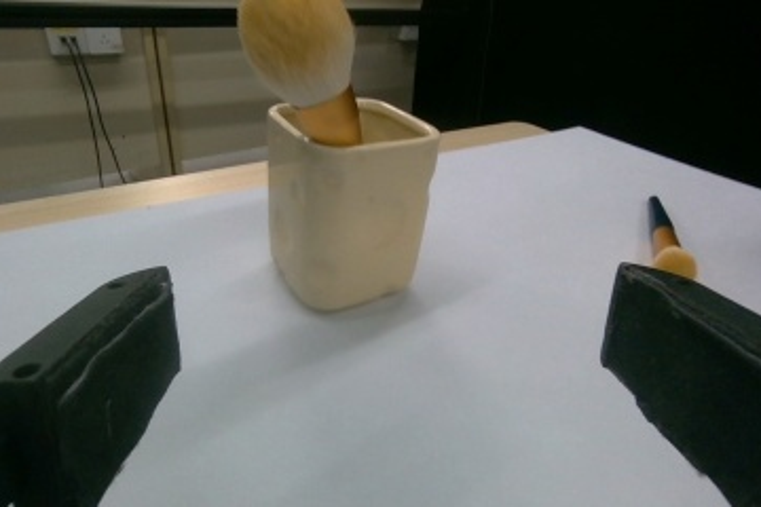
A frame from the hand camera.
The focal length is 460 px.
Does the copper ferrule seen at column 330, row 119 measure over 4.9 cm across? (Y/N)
N
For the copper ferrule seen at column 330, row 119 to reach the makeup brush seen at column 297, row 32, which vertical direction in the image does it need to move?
up
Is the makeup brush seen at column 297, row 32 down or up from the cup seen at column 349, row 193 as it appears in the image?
up
